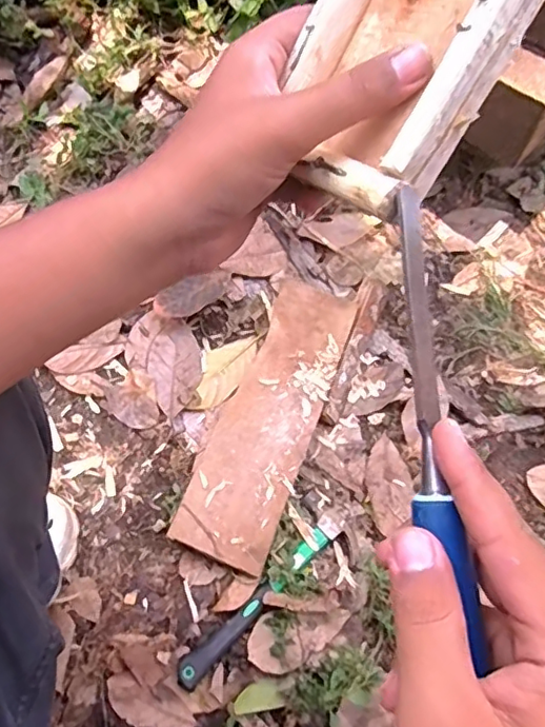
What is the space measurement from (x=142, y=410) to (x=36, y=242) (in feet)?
1.728

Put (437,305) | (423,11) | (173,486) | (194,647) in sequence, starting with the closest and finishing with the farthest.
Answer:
(423,11), (194,647), (173,486), (437,305)

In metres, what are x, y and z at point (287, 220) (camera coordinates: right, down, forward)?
(0.016, -0.208, 0.896)

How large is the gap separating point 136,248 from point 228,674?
1.833ft

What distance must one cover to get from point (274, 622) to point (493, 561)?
20.73 inches

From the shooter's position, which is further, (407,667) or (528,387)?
(528,387)

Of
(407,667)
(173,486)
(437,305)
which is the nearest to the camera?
(407,667)

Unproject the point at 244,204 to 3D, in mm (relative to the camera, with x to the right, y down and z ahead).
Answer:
(-14, -70, 269)

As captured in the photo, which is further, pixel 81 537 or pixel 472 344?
pixel 472 344

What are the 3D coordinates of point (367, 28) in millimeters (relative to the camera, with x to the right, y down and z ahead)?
(42, -155, 290)

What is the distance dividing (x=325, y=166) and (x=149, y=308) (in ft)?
1.973

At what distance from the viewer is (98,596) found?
2.178ft

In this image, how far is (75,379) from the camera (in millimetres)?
787

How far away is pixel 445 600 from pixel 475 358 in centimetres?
70.8

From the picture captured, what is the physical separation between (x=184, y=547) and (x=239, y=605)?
0.094 m

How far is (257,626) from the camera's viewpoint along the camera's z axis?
67.7 centimetres

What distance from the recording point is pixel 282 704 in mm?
649

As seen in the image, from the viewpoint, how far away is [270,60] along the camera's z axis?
0.283 meters

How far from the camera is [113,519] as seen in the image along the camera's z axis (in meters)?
0.718

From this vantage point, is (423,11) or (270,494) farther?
(270,494)

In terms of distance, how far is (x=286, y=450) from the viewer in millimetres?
753

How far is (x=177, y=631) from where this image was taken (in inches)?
26.12

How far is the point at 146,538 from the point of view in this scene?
716 millimetres
